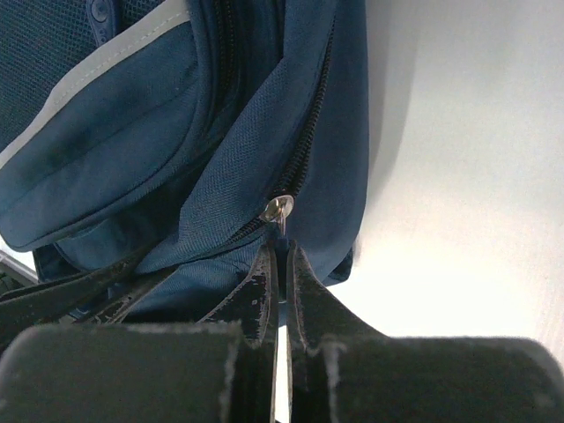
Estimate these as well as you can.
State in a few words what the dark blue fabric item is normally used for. Carrying and storing belongings
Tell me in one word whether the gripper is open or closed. Closed
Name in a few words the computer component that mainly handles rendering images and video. The graphics card (GPU)
Tell me how far into the scene the surface at x=195, y=83 sits, measured from the camera. I need it in centimetres. Close to 13.8 centimeters.
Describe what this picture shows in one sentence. A black gripper is pinching the metal zipper pull of a navy blue bag that rests on a pale surface.
